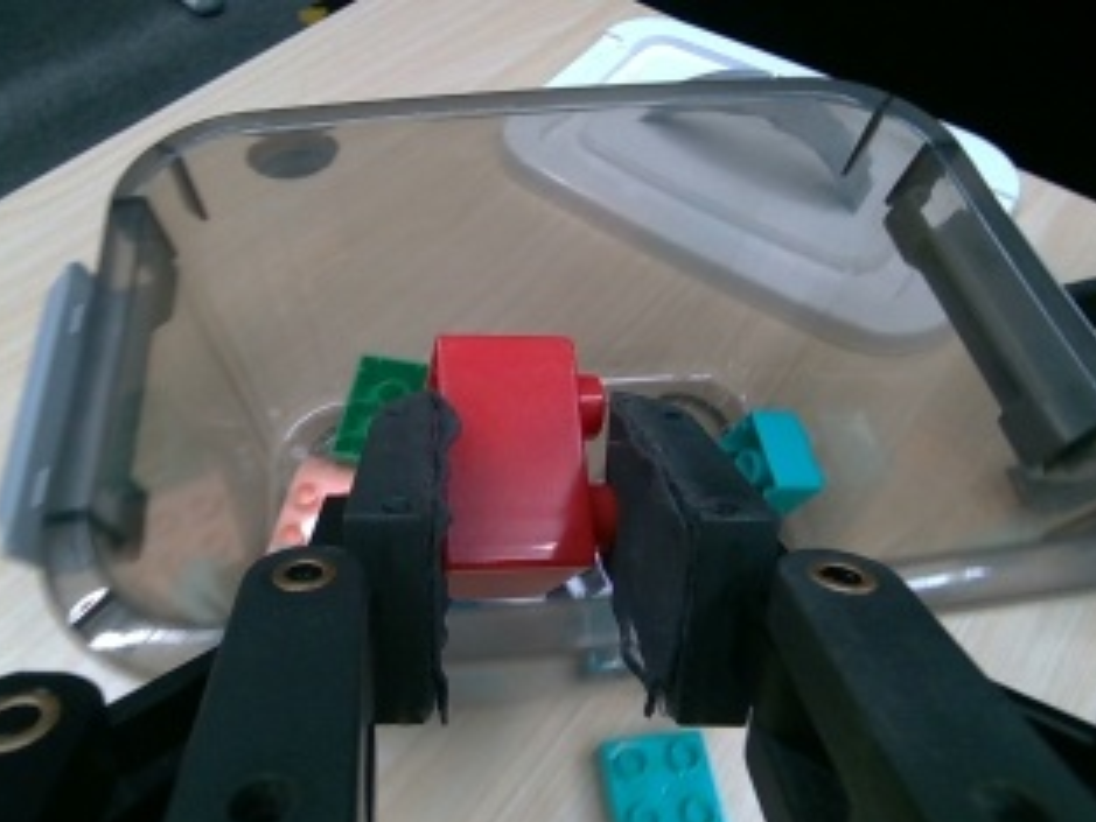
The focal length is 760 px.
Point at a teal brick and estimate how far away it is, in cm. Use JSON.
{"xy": [772, 459], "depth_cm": 26.7}
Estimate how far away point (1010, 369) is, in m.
0.194
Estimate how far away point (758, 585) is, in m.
0.077
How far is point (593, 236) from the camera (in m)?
0.275
